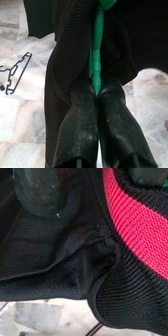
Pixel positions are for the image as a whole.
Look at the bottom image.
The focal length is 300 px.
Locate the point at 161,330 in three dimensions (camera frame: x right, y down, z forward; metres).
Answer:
(0.024, 0.024, 0.097)

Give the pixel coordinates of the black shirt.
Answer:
(2,246)

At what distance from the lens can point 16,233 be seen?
0.12m

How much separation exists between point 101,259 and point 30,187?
0.04m

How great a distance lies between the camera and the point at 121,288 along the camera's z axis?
9.1 cm

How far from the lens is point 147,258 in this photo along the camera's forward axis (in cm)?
7.8

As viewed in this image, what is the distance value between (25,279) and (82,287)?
22 mm

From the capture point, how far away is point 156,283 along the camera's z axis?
8.1cm

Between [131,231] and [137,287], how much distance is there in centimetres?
1.7

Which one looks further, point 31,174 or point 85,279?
point 85,279

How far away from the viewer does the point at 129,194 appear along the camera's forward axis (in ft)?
0.24

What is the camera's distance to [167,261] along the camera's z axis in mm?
79

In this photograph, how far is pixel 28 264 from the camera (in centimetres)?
11.8

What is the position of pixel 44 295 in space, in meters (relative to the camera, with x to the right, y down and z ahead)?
(-0.016, 0.017, 0.121)

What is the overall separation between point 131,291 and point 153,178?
0.111 ft

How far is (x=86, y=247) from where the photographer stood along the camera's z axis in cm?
11.3
